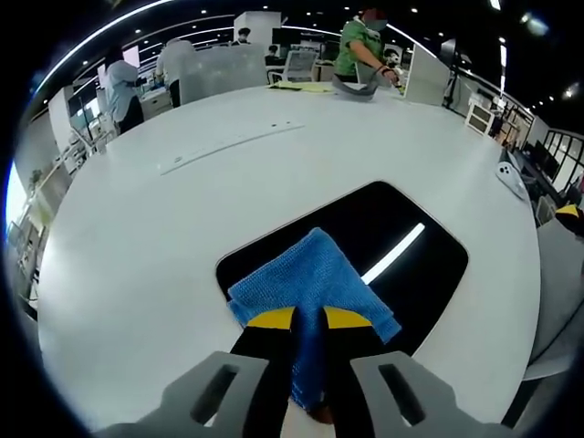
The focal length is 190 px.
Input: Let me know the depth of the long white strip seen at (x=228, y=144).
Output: 30.7 centimeters.
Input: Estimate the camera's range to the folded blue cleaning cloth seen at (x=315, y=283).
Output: 12.4 centimeters.
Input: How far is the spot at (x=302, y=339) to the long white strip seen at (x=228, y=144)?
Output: 32.3 centimeters.
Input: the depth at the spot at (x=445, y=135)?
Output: 46.3 centimeters.
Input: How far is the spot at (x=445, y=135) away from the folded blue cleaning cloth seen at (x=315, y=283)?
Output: 66.5 centimeters.
